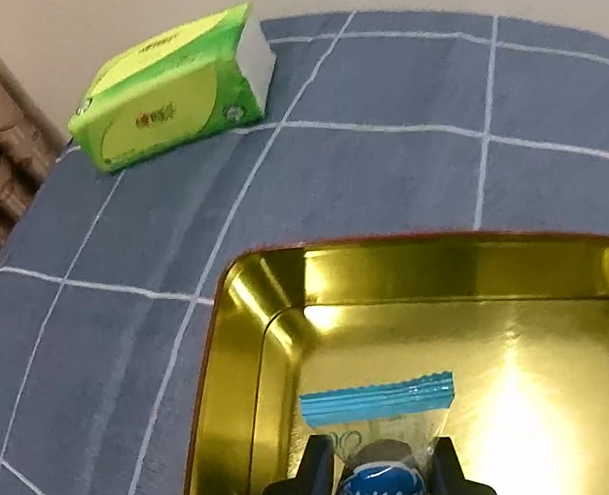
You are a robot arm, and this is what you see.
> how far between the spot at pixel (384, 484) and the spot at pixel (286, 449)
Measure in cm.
6.5
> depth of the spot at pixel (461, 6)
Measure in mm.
311
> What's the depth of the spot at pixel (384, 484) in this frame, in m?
0.093
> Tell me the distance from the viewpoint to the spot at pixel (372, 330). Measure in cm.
16.7
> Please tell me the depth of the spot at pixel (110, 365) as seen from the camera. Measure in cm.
19.9
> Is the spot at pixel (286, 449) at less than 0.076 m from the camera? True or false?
False
